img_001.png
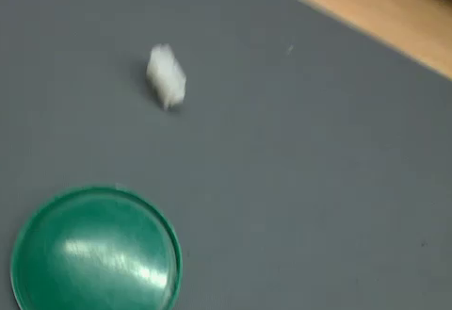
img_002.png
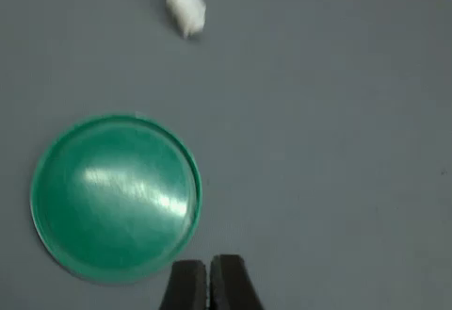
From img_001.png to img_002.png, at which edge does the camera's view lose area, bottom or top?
top
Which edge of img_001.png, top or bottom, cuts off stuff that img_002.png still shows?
bottom
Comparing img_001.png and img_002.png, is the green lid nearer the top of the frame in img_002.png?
yes
